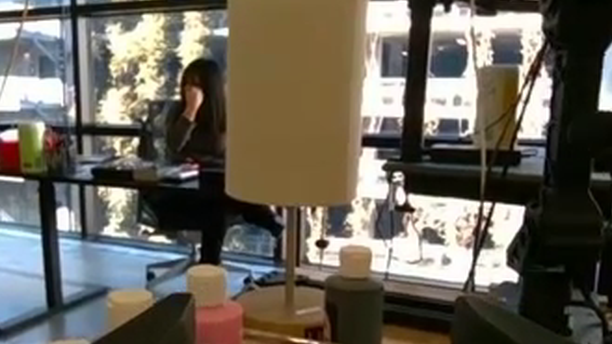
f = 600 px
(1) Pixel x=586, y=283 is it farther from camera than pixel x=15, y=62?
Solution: nope
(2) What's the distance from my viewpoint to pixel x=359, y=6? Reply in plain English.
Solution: Pixel x=359, y=6 lies at roughly 0.639 m from the camera.
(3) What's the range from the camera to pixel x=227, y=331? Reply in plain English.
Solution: Pixel x=227, y=331 appears at a camera distance of 0.399 m.
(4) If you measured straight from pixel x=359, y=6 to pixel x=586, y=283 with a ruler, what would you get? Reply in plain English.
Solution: The real-world distance between pixel x=359, y=6 and pixel x=586, y=283 is approximately 0.400 m.
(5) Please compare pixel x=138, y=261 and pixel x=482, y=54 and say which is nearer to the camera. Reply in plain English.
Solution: Looking at pixel x=138, y=261 and pixel x=482, y=54, the camera sits closer to pixel x=482, y=54.
